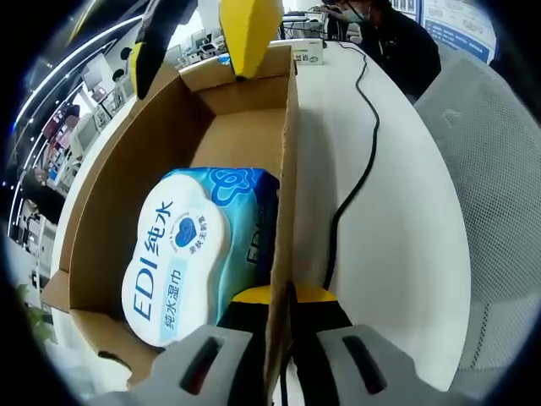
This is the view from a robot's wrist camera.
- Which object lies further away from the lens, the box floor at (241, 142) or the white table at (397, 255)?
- The farther one is the box floor.
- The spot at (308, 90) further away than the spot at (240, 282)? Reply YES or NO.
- YES.
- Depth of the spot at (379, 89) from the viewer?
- Roughly 226 mm from the viewpoint.
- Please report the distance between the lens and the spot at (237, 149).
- Depth: 189 mm.
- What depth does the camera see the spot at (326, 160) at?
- Looks like 166 mm.
